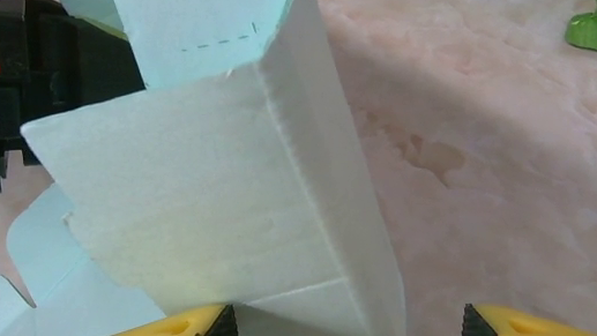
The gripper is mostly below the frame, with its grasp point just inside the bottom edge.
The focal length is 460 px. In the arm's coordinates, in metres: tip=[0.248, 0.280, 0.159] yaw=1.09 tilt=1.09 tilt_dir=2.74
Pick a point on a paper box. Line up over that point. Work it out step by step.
Paper box: at (215, 185)
Going straight down, the gripper lands at: (352, 331)
Offset right in the picture ≈ -0.017 m
Offset up in the picture ≈ 0.014 m
Picture right, in the arm's axes = (cos(yaw), sin(yaw)) = (cos(1.09), sin(1.09)) = (0.462, 0.887)
Picture up, in the arm's axes = (-sin(yaw), cos(yaw)) = (-0.887, 0.462)
Move = offset right * picture right + offset up * picture up = -0.017 * (0.462, 0.887) + 0.014 * (-0.887, 0.462) = (-0.020, -0.009) m
Target = tip + move = (0.248, 0.280) + (-0.020, -0.009) = (0.228, 0.271) m
Length of the move = sqrt((-0.020)^2 + (-0.009)^2) = 0.022 m
Lined up already (within 0.02 m)? 0.022 >= 0.02, so no
